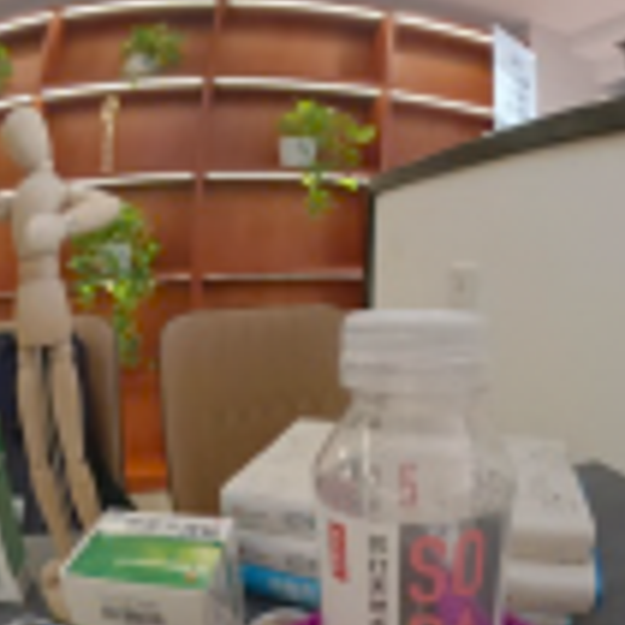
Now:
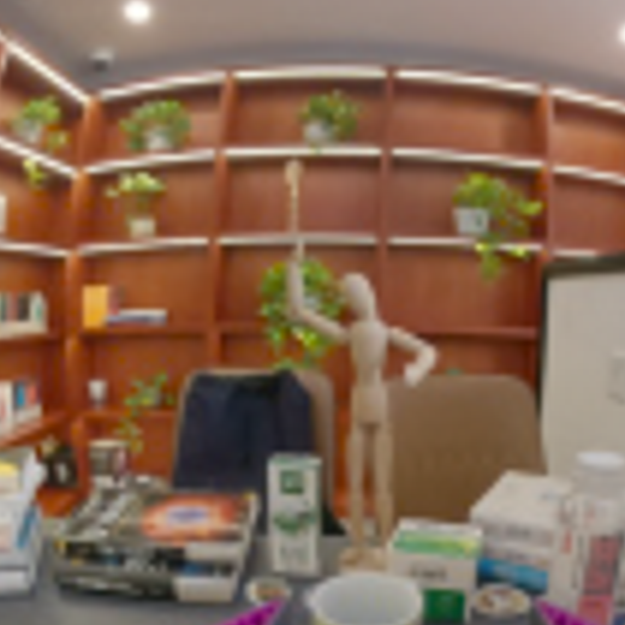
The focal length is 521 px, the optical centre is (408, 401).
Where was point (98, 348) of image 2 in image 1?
out of view
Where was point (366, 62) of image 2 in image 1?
out of view
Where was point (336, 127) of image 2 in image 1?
[157, 59]
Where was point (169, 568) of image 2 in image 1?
out of view
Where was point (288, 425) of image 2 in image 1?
hidden
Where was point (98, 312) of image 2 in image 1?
out of view
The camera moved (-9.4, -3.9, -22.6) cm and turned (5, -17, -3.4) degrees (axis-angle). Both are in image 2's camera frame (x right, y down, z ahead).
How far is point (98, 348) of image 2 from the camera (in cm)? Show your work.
Match in image 1: out of view, so can't triangulate
Depth by eye ≈ 256.2 cm
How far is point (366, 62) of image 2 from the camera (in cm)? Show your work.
Match in image 1: out of view, so can't triangulate
Depth by eye ≈ 222.3 cm
